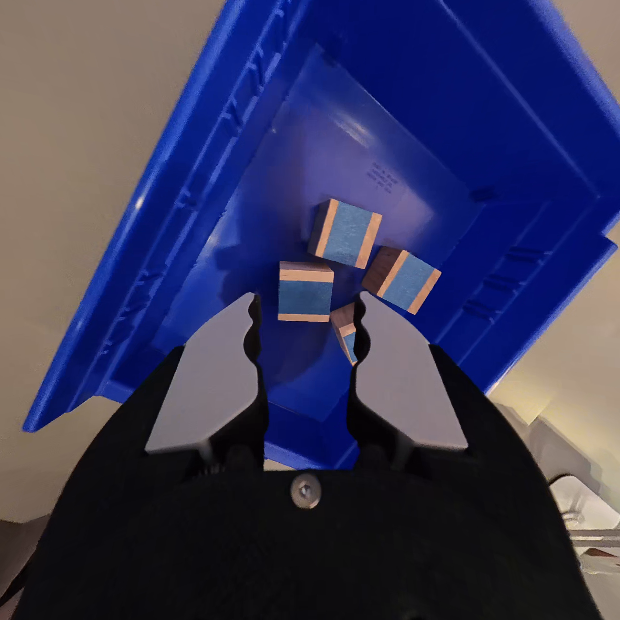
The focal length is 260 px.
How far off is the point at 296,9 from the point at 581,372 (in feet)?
1.623

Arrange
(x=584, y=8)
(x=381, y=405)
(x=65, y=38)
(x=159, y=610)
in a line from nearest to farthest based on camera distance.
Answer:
1. (x=159, y=610)
2. (x=381, y=405)
3. (x=65, y=38)
4. (x=584, y=8)

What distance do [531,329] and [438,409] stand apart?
13.1cm

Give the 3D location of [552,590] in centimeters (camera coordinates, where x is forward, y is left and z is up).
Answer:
(4.1, -3.9, -4.5)

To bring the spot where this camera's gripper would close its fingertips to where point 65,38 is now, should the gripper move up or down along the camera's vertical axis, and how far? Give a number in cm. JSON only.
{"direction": "up", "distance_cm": 16.0}

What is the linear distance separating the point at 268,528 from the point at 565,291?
0.638 feet

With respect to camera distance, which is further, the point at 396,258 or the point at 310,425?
the point at 310,425

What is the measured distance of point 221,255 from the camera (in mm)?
209

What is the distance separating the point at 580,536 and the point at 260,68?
0.678 meters

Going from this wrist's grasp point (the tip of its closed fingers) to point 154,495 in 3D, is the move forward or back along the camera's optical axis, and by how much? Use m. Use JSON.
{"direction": "back", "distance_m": 0.092}

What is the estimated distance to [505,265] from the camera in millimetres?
187

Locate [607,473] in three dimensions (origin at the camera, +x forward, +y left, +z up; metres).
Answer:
(0.436, -0.500, -0.274)

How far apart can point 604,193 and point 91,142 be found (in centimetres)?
32.6

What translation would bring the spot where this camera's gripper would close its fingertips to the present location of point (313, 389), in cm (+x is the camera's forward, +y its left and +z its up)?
(11.6, -0.4, -8.7)

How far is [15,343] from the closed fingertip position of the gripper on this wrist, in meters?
0.245

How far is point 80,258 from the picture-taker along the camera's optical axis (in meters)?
0.198

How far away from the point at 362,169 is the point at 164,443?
0.215 m

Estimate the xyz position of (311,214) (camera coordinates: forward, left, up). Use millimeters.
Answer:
(210, -1, 77)

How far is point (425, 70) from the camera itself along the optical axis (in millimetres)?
150

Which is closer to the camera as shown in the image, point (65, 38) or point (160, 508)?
point (160, 508)

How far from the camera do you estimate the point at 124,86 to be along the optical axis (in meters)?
0.170

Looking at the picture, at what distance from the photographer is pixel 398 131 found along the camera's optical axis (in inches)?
7.85

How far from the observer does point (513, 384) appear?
0.302 metres

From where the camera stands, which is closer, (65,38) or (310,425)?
(65,38)

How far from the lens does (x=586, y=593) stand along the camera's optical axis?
0.137ft

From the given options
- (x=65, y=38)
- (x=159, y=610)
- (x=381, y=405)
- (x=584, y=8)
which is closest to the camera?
(x=159, y=610)

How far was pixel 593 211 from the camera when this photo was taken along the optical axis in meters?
0.157
